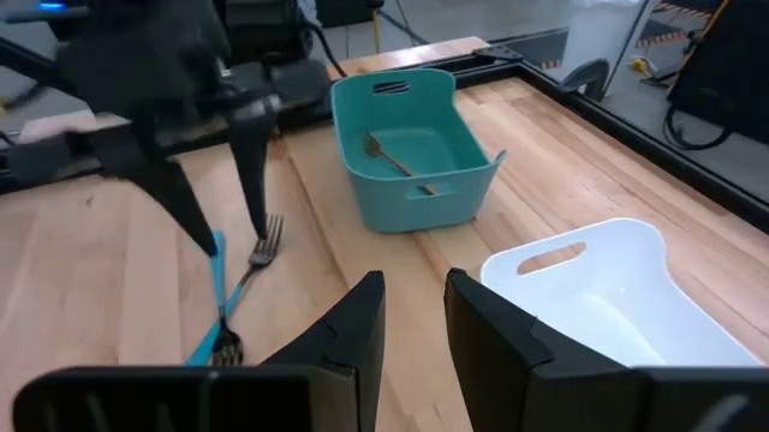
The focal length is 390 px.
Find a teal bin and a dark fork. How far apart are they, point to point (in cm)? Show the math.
Teal bin: pixel (393, 103), depth ~ 48.8 cm
Dark fork: pixel (228, 343), depth ~ 29.9 cm
Gap in the image plane ~ 27.3 cm
Depth gap = 48.8 - 29.9 = 18.9 cm
Distance = sqrt(gap in the image plane**2 + depth gap**2) = sqrt(27.3**2 + 18.9**2) = 33.2 cm
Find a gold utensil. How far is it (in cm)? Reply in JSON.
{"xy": [373, 144], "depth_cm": 47.8}
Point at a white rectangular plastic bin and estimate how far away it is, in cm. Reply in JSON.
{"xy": [607, 298], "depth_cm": 31.4}
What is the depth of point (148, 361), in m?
0.293
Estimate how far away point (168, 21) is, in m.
0.175
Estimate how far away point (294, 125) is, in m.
0.523
